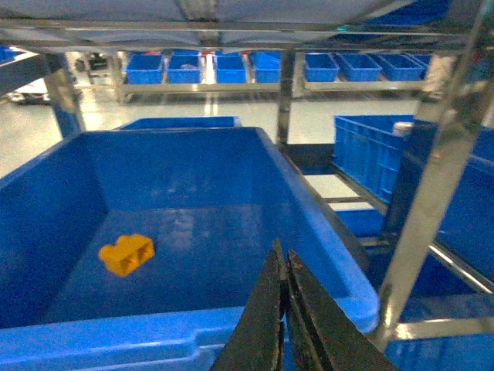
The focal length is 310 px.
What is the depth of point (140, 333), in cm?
16.8
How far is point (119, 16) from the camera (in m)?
0.380
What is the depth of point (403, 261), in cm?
33.4
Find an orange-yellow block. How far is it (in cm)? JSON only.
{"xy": [133, 250], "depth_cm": 47.3}
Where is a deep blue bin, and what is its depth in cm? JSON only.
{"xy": [197, 196], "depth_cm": 65.1}
